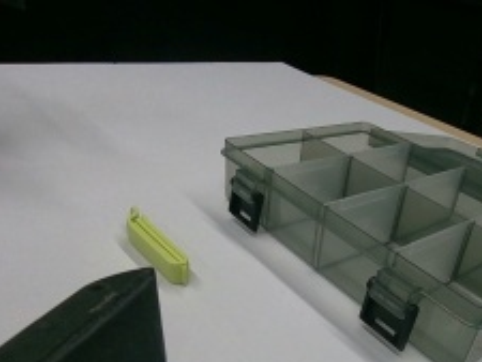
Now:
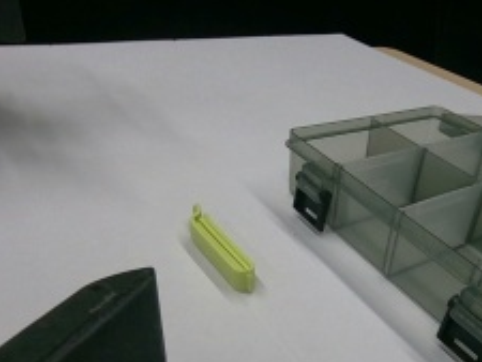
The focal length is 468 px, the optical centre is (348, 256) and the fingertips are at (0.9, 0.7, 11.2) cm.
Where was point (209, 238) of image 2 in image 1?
[146, 236]
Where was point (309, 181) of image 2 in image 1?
[242, 184]
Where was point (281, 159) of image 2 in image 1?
[218, 168]
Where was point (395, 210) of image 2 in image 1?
[320, 206]
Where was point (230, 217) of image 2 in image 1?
[166, 219]
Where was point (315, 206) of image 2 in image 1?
[249, 208]
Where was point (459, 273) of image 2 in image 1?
[378, 258]
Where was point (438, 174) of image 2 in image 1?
[364, 179]
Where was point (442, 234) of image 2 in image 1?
[367, 231]
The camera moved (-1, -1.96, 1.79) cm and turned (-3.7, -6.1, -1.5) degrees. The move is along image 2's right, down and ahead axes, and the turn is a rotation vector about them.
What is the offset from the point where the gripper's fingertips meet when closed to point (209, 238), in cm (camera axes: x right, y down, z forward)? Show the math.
Match in image 1: (146, 236)
Lens distortion: small
With the camera's turn undone = (146, 236) rotated by (3.7, 6.1, 1.5) degrees = (203, 202)
Shift in y = 202 - 238 = -36 px
Pixels from centre = 202 - 256 = -54 px
Depth = (focal length · move down - pixels from centre · move ahead) / shift = (468 · (-1.96) - (-54) · 1.79) / (-36) = (-917.28 - (-96.66)) / (-36) = -820.62 / (-36) = 22.8 cm
Right of the camera = (x - centre x) · depth / focal length = (209 - 348) · 22.8 / 468 = -6.8 cm
Down from the camera = (y - centre y) · depth / focal length = (238 - 256) · 22.8 / 468 = -0.9 cm
From the fingertips = (right, down, depth) - fingertips = (-6.8, -0.9, 22.8) - (0.9, 0.7, 11.2) = (-7.7, -1.6, 11.6) cm
Between the fingers? no
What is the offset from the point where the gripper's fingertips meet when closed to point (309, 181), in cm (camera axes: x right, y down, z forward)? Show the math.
Match in image 1: (242, 184)
Lens distortion: small
With the camera's turn undone = (242, 184) rotated by (3.7, 6.1, 1.5) degrees = (295, 152)
Shift in y = 152 - 181 = -29 px
Pixels from centre = 152 - 256 = -104 px
Depth = (focal length · move down - pixels from centre · move ahead) / shift = (468 · (-1.96) - (-104) · 1.79) / (-29) = (-917.28 - (-186.16)) / (-29) = -731.12 / (-29) = 25.2 cm
Right of the camera = (x - centre x) · depth / focal length = (309 - 348) · 25.2 / 468 = -2.1 cm
Down from the camera = (y - centre y) · depth / focal length = (181 - 256) · 25.2 / 468 = -4.0 cm
From the fingertips = (right, down, depth) - fingertips = (-2.1, -4.0, 25.2) - (0.9, 0.7, 11.2) = (-3.0, -4.7, 14.0) cm
Between the fingers? no
